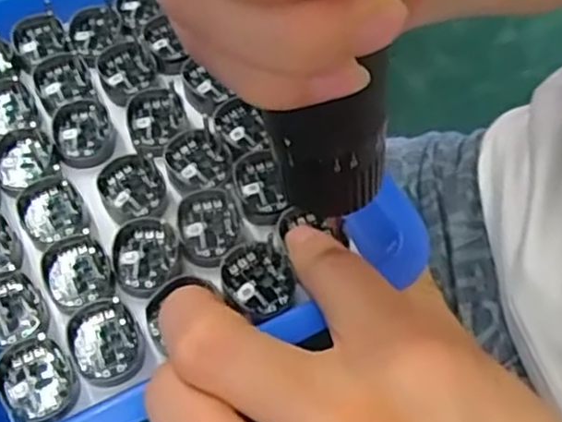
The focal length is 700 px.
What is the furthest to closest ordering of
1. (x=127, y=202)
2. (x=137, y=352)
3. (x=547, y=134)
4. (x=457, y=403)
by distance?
1. (x=547, y=134)
2. (x=127, y=202)
3. (x=137, y=352)
4. (x=457, y=403)

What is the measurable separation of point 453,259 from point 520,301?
71mm

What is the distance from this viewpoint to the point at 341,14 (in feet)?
0.46

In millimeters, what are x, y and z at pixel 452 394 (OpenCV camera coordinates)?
(42, 45, 177)

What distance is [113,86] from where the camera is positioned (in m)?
0.30

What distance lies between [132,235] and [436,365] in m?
0.13

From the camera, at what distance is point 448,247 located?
42.7 centimetres

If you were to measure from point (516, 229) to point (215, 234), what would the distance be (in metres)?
0.18

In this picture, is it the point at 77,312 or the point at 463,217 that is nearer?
the point at 77,312

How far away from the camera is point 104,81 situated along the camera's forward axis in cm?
30.4

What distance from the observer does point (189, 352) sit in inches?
6.84

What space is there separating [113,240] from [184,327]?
9.3 cm

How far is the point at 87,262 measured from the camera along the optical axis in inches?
10.09

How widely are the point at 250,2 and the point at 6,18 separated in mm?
222

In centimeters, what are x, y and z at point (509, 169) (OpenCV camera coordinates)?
(12.8, -2.4, 40.7)

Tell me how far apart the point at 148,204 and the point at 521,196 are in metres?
0.21

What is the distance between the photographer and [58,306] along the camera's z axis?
0.809ft

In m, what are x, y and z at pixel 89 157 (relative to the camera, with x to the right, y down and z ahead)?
(-0.080, -0.022, 0.283)

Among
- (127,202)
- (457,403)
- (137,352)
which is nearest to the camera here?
(457,403)

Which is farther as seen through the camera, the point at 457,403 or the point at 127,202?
the point at 127,202

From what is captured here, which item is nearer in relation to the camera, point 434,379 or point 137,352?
point 434,379

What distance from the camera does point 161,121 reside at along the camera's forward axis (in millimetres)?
291

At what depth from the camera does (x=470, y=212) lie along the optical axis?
0.42 metres
